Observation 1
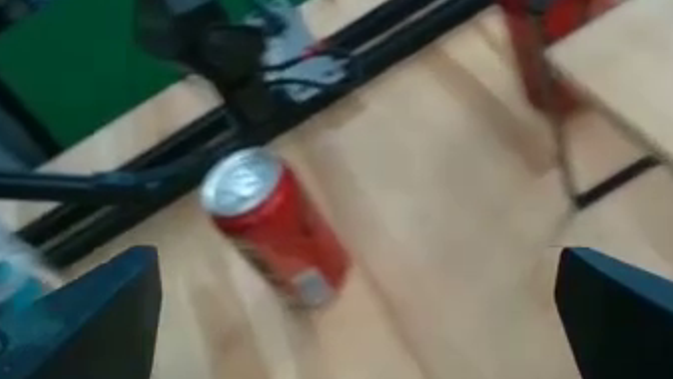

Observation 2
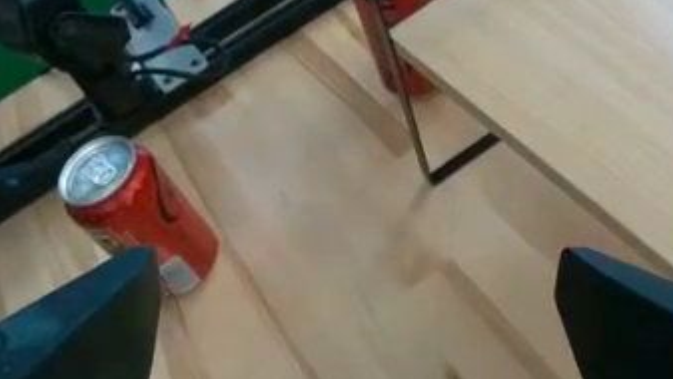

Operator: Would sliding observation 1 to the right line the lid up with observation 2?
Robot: no
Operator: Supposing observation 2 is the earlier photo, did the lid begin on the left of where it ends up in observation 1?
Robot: yes
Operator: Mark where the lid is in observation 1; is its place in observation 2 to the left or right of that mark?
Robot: left
